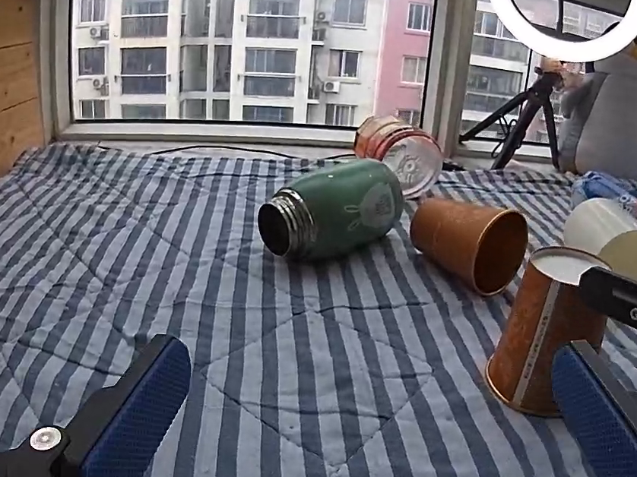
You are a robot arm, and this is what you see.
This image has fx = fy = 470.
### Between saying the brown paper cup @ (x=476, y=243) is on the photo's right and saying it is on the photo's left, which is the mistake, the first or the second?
the second

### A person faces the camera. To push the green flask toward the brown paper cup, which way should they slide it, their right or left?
left

